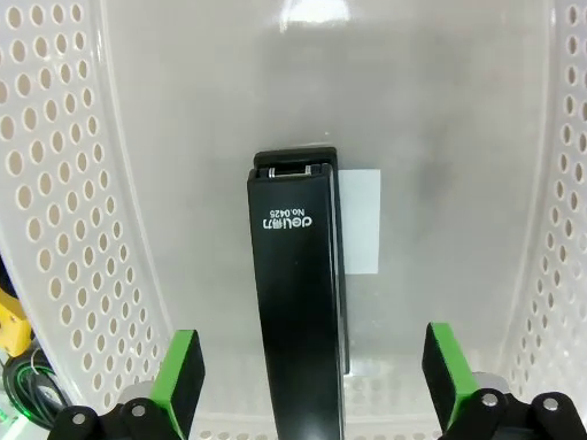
Q: Which of the surface at column 399, row 393 or the black stapler at column 296, row 296 is the shorter distance from the camera?
Options: the surface at column 399, row 393 | the black stapler at column 296, row 296
A: the black stapler at column 296, row 296
Q: Find the distance between the surface at column 284, row 164 and the camera.
Options: 0.08 m | 0.29 m | 0.15 m
A: 0.15 m
Q: Depth of the surface at column 545, row 131 from the viewer?
Options: 0.51 m | 0.34 m | 0.15 m | 0.22 m
A: 0.15 m
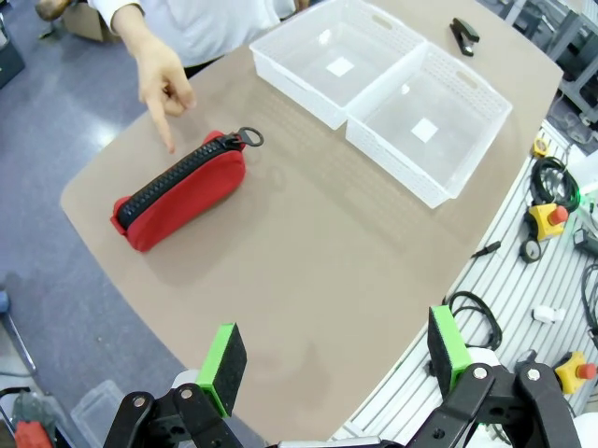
Q: Which of the pouch at column 182, row 191 or the surface at column 572, row 307 is the shorter distance from the camera?
Options: the surface at column 572, row 307 | the pouch at column 182, row 191
A: the pouch at column 182, row 191
Q: Find the distance between the surface at column 381, row 139 and the camera.
Options: 0.49 m | 0.88 m
A: 0.49 m
Q: Depth of the surface at column 404, row 27 from the viewer?
Options: 0.59 m | 1.19 m
A: 0.59 m
